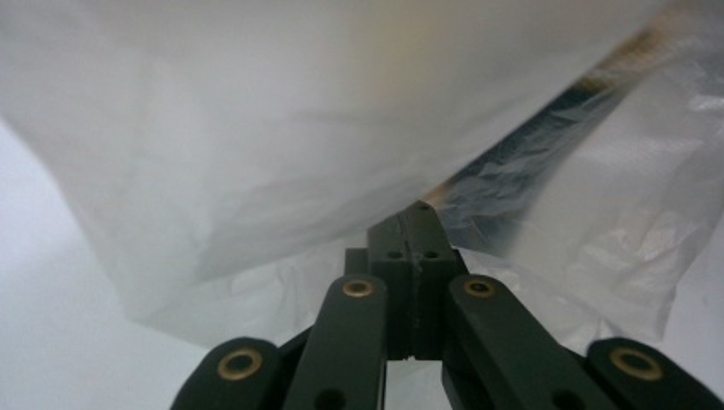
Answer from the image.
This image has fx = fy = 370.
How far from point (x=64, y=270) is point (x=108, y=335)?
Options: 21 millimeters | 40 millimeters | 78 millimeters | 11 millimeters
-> 40 millimeters
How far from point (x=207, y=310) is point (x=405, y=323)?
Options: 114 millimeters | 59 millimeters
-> 114 millimeters
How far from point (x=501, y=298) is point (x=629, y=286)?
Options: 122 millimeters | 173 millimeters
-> 173 millimeters
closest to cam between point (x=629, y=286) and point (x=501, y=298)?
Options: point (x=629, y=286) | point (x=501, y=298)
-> point (x=501, y=298)
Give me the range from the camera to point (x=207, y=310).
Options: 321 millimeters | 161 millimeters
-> 161 millimeters
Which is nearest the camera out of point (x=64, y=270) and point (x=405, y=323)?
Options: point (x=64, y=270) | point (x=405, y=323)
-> point (x=405, y=323)
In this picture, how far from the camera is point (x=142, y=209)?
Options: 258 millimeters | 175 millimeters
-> 175 millimeters
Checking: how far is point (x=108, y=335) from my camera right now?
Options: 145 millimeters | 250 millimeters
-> 145 millimeters
